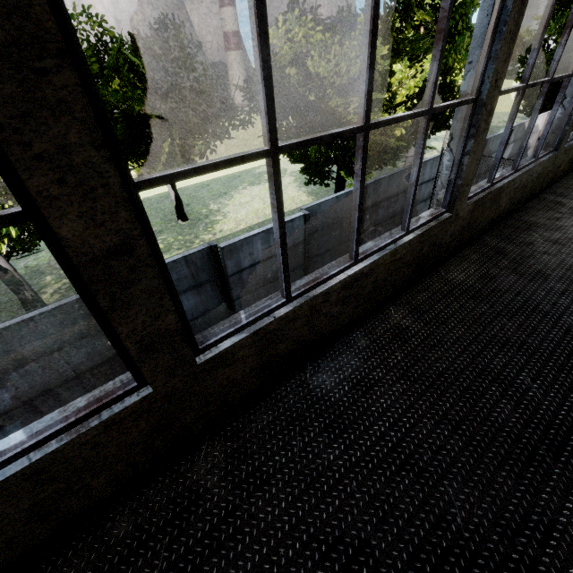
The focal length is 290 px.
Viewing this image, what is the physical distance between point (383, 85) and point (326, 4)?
87.3 meters

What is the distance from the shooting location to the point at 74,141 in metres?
1.20

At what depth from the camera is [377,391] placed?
9.49ft

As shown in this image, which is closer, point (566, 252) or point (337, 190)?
point (566, 252)

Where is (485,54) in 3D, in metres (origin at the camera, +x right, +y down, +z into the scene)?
(2.02, -2.36, 2.91)

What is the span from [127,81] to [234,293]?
11301 mm

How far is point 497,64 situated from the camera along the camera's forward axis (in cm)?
295

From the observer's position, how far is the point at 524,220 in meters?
5.49

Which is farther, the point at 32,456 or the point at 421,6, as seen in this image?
the point at 421,6

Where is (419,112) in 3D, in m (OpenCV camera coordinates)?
(1.22, -1.60, 2.62)

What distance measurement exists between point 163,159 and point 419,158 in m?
14.3

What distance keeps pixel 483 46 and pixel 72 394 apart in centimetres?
934

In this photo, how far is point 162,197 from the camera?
72.5 ft

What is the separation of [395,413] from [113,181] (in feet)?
9.33

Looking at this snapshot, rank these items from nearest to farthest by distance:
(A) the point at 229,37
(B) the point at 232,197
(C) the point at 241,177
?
(B) the point at 232,197 → (C) the point at 241,177 → (A) the point at 229,37

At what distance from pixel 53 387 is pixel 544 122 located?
27.6 m

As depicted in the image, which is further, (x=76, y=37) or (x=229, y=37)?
(x=229, y=37)

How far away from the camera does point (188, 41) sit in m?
13.5

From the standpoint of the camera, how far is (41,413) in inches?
253

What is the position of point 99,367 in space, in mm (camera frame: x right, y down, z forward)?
(-4426, 1921, 6793)

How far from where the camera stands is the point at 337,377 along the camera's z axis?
3.06 metres

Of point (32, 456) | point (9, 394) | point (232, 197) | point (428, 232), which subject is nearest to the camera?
point (32, 456)

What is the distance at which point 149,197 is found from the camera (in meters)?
22.4
